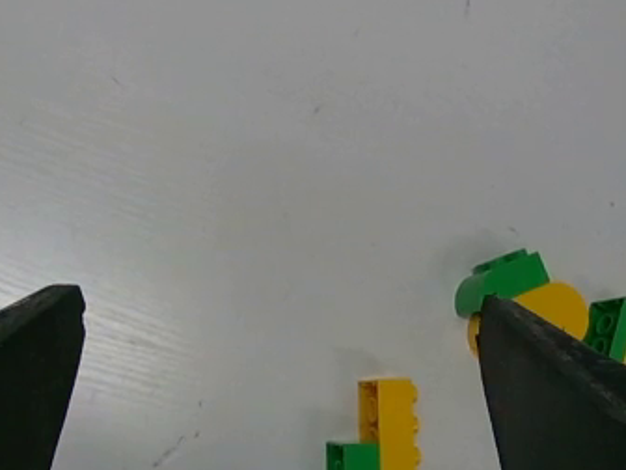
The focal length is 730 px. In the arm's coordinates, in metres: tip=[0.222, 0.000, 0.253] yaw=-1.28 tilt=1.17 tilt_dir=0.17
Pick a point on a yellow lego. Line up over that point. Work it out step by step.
Yellow lego: pixel (386, 398)
Going straight down, the gripper lands at: (163, 381)
Offset right in the picture: about 0.110 m
Offset up in the picture: about -0.008 m
Picture right, in the arm's axes = (cos(yaw), sin(yaw)) = (cos(-1.28), sin(-1.28)) = (0.287, -0.958)
Picture up, in the arm's axes = (-sin(yaw), cos(yaw)) = (0.958, 0.287)
Move = offset right * picture right + offset up * picture up = 0.110 * (0.287, -0.958) + (-0.008) * (0.958, 0.287) = (0.024, -0.108) m
Target = tip + move = (0.222, 0.000) + (0.024, -0.108) = (0.246, -0.108) m
Length of the move = sqrt(0.024^2 + (-0.108)^2) = 0.111 m
Lined up already (within 0.02 m)? 0.111 >= 0.02, so no
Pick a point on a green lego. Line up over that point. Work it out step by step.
Green lego: pixel (353, 463)
Going straight down, the gripper lands at: (163, 381)
Offset right in the picture: about 0.092 m
Offset up in the picture: about -0.040 m
Picture right, in the arm's axes = (cos(yaw), sin(yaw)) = (cos(-1.28), sin(-1.28)) = (0.287, -0.958)
Picture up, in the arm's axes = (-sin(yaw), cos(yaw)) = (0.958, 0.287)
Move = offset right * picture right + offset up * picture up = 0.092 * (0.287, -0.958) + (-0.040) * (0.958, 0.287) = (-0.012, -0.100) m
Target = tip + move = (0.222, 0.000) + (-0.012, -0.100) = (0.210, -0.100) m
Length of the move = sqrt((-0.012)^2 + (-0.100)^2) = 0.101 m
Lined up already (within 0.02 m)? 0.101 >= 0.02, so no
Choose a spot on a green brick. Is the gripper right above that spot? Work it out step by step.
Green brick: pixel (610, 317)
Going straight down, the gripper lands at: (163, 381)
Offset right in the picture: about 0.259 m
Offset up in the picture: about 0.042 m
Picture right, in the arm's axes = (cos(yaw), sin(yaw)) = (cos(-1.28), sin(-1.28)) = (0.287, -0.958)
Picture up, in the arm's axes = (-sin(yaw), cos(yaw)) = (0.958, 0.287)
Move = offset right * picture right + offset up * picture up = 0.259 * (0.287, -0.958) + 0.042 * (0.958, 0.287) = (0.115, -0.236) m
Target = tip + move = (0.222, 0.000) + (0.115, -0.236) = (0.337, -0.236) m
Length of the move = sqrt(0.115^2 + (-0.236)^2) = 0.263 m
Lined up (within 0.02 m)? 0.263 >= 0.02, so no
